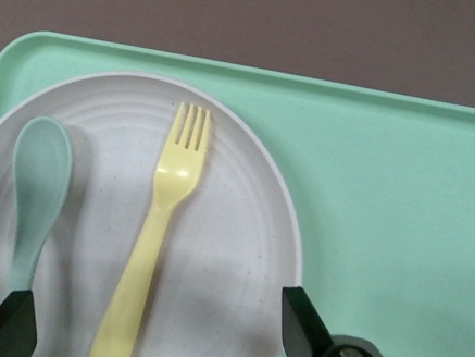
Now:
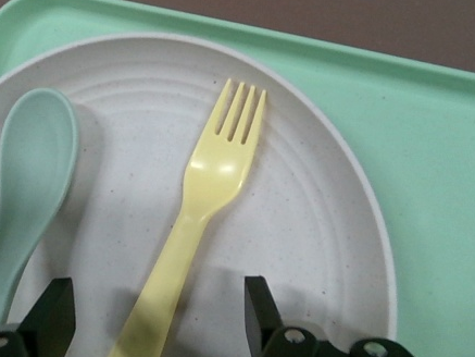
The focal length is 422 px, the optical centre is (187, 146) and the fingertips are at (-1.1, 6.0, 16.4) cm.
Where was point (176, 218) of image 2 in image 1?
[149, 208]
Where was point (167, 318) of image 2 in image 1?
[147, 282]
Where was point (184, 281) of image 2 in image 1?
[157, 255]
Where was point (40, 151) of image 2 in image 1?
[44, 166]
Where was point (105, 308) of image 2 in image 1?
[102, 277]
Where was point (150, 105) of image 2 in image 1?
[125, 122]
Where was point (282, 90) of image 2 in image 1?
[221, 112]
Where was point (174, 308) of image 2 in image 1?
[151, 274]
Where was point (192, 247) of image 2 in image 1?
[162, 230]
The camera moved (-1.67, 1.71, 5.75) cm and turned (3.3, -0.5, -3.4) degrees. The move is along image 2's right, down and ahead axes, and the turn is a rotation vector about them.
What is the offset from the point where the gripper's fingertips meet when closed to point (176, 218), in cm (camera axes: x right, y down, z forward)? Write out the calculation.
In image 1: (149, 208)
Lens distortion: small
Corrected for the turn = (149, 208) rotated by (-3.3, 0.5, 3.4) degrees = (148, 231)
Disparity in x = 148 - 176 = -28 px
Pixels from centre = 148 - 187 = -39 px
Depth = (focal length * move right - pixels from centre * move ahead) / disparity = (422 * (-1.67) - (-39) * 5.75) / (-28) = (-704.74 - (-224.25)) / (-28) = -480.49 / (-28) = 17.2 cm
Right of the camera = (x - centre x) * depth / focal length = (176 - 187) * 17.2 / 422 = -0.4 cm
Down from the camera = (y - centre y) * depth / focal length = (218 - 146) * 17.2 / 422 = 2.9 cm
From the fingertips = (right, down, depth) - fingertips = (-0.4, 2.9, 17.2) - (-1.1, 6.0, 16.4) = (0.7, -3.1, 0.8) cm
Between the fingers? no
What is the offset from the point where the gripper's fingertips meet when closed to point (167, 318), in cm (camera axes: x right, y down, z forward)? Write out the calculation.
In image 1: (147, 282)
Lens distortion: small
Corrected for the turn = (147, 282) rotated by (-3.3, 0.5, 3.4) degrees = (141, 307)
Disparity in x = 141 - 167 = -26 px
Pixels from centre = 141 - 187 = -46 px
Depth = (focal length * move right - pixels from centre * move ahead) / disparity = (422 * (-1.67) - (-46) * 5.75) / (-26) = (-704.74 - (-264.5)) / (-26) = -440.24 / (-26) = 16.9 cm
Right of the camera = (x - centre x) * depth / focal length = (167 - 187) * 16.9 / 422 = -0.8 cm
Down from the camera = (y - centre y) * depth / focal length = (318 - 146) * 16.9 / 422 = 6.9 cm
From the fingertips = (right, down, depth) - fingertips = (-0.8, 6.9, 16.9) - (-1.1, 6.0, 16.4) = (0.3, 0.9, 0.5) cm
Between the fingers? maybe
